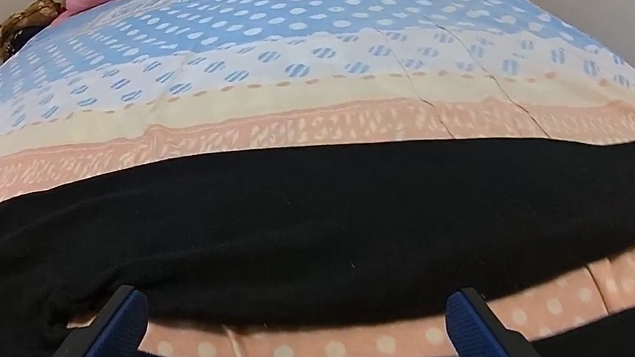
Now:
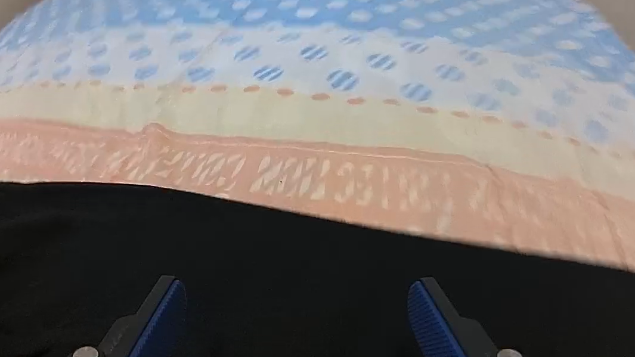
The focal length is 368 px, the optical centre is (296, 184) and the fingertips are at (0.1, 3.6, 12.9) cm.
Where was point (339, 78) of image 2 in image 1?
[294, 70]
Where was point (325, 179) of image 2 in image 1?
[305, 130]
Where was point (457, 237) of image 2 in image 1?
[411, 139]
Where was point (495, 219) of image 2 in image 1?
[437, 129]
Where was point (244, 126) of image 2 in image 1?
[230, 112]
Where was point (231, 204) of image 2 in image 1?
[240, 153]
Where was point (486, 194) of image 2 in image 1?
[427, 116]
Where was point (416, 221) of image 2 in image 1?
[379, 138]
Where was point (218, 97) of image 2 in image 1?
[201, 99]
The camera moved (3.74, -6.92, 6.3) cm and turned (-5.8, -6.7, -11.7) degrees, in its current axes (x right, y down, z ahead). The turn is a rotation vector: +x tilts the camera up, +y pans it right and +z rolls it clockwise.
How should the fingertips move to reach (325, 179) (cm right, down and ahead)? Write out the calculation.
Match in image 1: (305, 130)
Lens distortion: small
Without the rotation = (305, 130) rotated by (5.8, 6.7, 11.7) degrees = (364, 98)
Disparity in y = 98 − 179 = -81 px
Pixels from centre = 98 − 184 = -86 px
Depth = (focal length × move down − pixels from centre × move ahead) / disparity = (368 × (-6.92) − (-86) × 6.3) / (-81) = (-2546.56 − (-541.8)) / (-81) = -2004.76 / (-81) = 24.8 cm
Right of the camera = (x − centre x) × depth / focal length = (325 − 296) × 24.8 / 368 = 2.0 cm
Down from the camera = (y − centre y) × depth / focal length = (179 − 184) × 24.8 / 368 = -0.3 cm
Offset = (right, down, depth) − fingertips = (2.0, -0.3, 24.8) − (0.1, 3.6, 12.9) = (1.9, -3.9, 11.9) cm
Would closing now pinch that exact spot? no
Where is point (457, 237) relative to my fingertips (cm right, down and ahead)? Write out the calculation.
Match in image 1: (411, 139)
Lens distortion: noticeable, but triangulation still works here
Without the rotation = (411, 139) rotated by (5.8, 6.7, 11.7) degrees = (473, 128)
Disparity in y = 128 − 237 = -109 px
Pixels from centre = 128 − 184 = -56 px
Depth = (focal length × move down − pixels from centre × move ahead) / disparity = (368 × (-6.92) − (-56) × 6.3) / (-109) = (-2546.56 − (-352.8)) / (-109) = -2193.76 / (-109) = 20.1 cm
Right of the camera ≈ 9.6 cm
Down from the camera ≈ 3.1 cm
Offset = (right, down, depth) − fingertips = (9.6, 3.1, 20.1) − (0.1, 3.6, 12.9) = (9.5, -0.5, 7.2) cm
Would closing now pinch that exact spot? no
